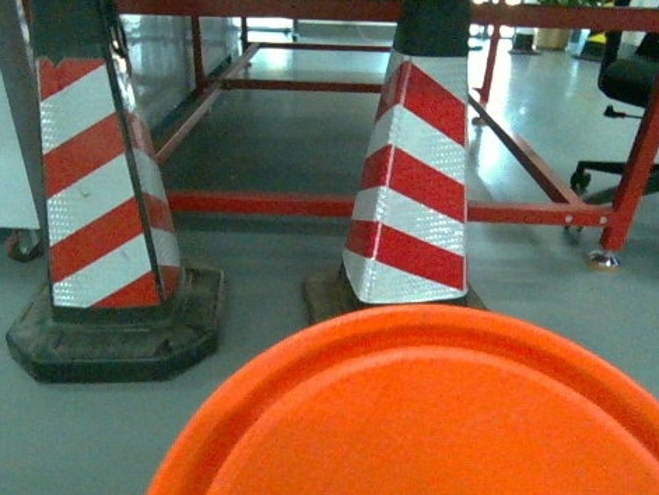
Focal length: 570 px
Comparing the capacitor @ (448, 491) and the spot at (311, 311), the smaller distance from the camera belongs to the capacitor @ (448, 491).
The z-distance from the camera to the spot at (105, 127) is 860 mm.
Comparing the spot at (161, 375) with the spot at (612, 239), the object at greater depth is the spot at (612, 239).
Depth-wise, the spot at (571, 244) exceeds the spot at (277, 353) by 1426 mm.
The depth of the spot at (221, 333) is 1085 mm.
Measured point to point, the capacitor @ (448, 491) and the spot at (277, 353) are 32 mm apart.
